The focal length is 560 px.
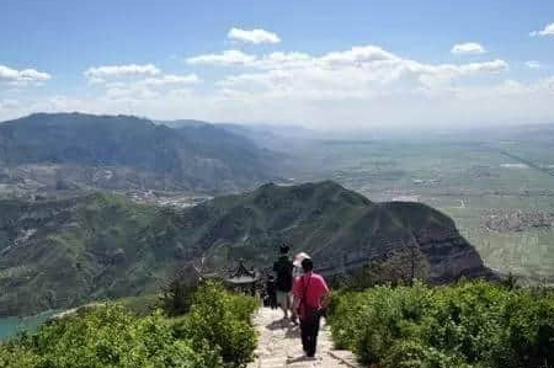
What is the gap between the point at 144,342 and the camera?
31.1 feet

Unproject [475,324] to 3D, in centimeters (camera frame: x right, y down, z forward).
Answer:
(362, 256, 1017)

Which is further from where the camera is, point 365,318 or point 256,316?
point 256,316

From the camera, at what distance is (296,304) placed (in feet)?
47.9

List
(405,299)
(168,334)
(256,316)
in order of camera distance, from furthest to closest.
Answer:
(256,316)
(405,299)
(168,334)

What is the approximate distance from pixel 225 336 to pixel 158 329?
1822 mm

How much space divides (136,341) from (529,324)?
243 inches

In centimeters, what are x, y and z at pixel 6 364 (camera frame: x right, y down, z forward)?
(-389, 261, 819)

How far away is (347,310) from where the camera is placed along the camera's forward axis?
18333mm

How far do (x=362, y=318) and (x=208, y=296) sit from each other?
422 cm

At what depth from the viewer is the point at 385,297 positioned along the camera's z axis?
538 inches

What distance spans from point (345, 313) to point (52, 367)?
12.3 m

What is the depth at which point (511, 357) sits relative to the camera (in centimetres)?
848

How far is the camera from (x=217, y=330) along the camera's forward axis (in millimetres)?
11757

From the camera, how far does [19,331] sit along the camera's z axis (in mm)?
11634

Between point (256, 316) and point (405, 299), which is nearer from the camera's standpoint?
point (405, 299)

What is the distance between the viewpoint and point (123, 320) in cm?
1144

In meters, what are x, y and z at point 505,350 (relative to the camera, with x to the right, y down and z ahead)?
(3.52, 2.57, 8.61)

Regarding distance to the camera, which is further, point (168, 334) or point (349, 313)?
point (349, 313)

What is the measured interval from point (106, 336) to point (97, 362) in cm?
139

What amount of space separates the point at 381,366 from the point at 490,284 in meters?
3.54

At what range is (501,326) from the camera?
929 centimetres

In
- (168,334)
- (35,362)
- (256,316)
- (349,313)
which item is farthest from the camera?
(256,316)
